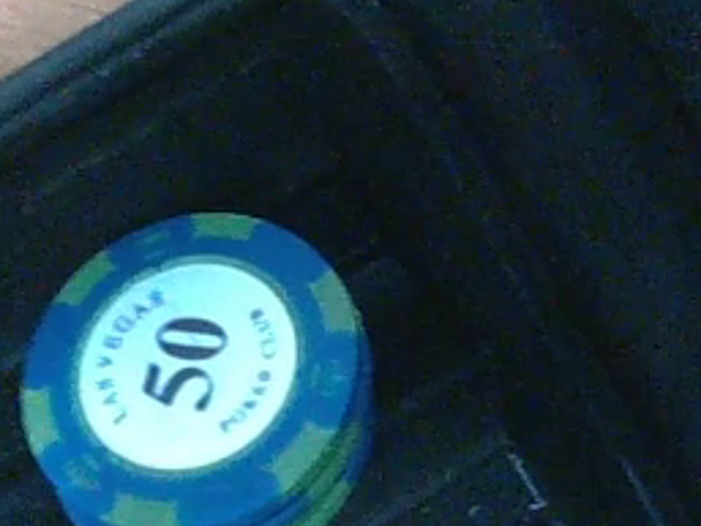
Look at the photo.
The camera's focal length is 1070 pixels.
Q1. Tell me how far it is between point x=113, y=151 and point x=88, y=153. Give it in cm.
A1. 0.3 cm

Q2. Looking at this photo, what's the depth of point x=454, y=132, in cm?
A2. 11.5 cm

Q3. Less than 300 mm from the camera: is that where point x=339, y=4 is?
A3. yes

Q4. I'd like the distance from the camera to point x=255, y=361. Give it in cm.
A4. 11.8 cm

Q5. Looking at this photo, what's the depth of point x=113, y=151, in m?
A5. 0.132 m

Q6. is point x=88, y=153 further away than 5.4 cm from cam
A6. yes

